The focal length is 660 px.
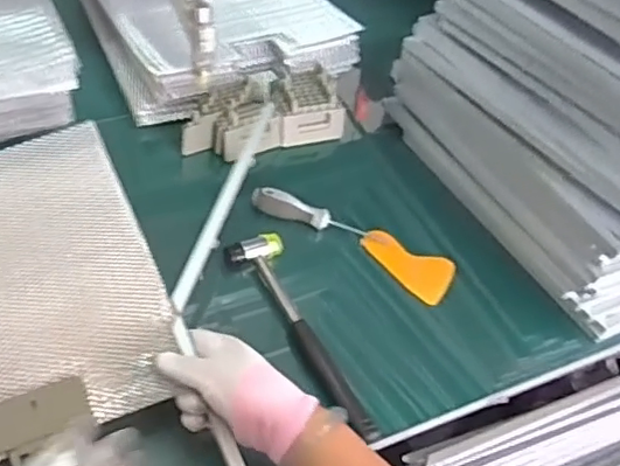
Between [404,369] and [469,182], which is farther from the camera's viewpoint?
[404,369]

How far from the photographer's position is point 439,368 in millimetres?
932

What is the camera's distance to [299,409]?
497mm

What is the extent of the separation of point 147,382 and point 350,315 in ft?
1.801

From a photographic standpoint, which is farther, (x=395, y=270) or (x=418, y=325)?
(x=418, y=325)

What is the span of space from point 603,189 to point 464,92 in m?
0.176

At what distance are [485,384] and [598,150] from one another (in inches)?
12.59

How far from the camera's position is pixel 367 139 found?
3.027 ft

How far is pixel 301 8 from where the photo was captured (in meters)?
0.901

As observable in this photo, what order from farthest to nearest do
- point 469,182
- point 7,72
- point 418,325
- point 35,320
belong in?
1. point 418,325
2. point 469,182
3. point 7,72
4. point 35,320

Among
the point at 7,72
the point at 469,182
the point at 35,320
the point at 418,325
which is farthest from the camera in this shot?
the point at 418,325

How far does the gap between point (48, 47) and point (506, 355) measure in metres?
0.619

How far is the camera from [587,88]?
672 mm

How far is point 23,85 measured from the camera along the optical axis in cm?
66.1

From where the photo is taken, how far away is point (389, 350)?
1018 mm

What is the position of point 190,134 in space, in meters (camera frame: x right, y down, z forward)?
(-0.145, -0.117, 0.785)

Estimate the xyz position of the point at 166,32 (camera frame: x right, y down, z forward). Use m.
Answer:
(-0.177, -0.242, 0.798)

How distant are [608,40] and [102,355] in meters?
0.524

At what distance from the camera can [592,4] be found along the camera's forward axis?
0.654 meters

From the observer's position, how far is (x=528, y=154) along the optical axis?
2.347ft

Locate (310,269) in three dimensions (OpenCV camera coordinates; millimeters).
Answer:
(-5, 60, 1066)

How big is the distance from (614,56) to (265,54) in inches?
15.43

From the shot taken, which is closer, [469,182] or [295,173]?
[469,182]
